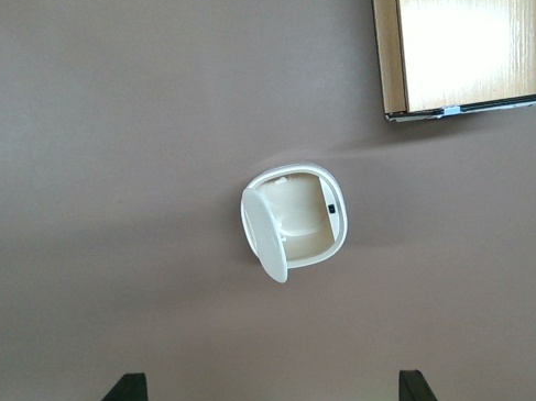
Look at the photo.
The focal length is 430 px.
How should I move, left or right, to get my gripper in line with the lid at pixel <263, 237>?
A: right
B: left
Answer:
B
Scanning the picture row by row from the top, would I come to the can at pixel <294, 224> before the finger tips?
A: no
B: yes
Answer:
B
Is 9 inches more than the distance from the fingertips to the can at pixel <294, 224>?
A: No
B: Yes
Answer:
A
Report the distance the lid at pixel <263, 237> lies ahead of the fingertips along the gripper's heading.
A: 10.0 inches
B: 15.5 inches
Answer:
B
